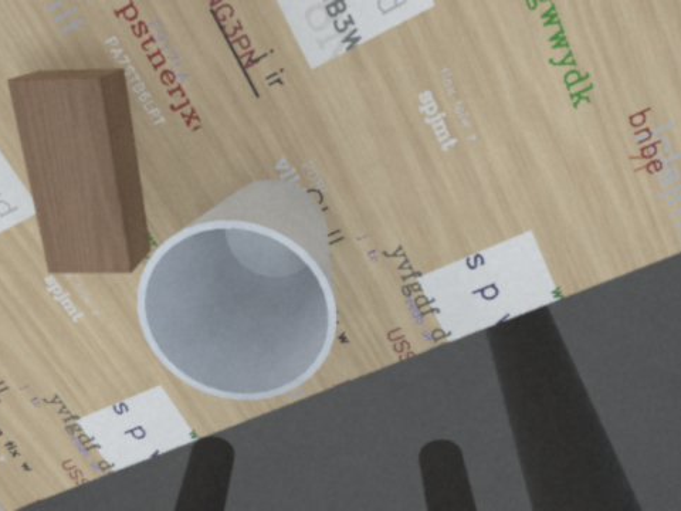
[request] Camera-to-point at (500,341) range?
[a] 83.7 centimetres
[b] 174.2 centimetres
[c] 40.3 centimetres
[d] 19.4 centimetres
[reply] a
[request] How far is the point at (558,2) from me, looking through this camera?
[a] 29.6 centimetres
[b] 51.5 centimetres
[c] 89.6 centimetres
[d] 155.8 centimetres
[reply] a
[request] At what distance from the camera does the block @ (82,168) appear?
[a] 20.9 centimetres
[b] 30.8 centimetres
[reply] b
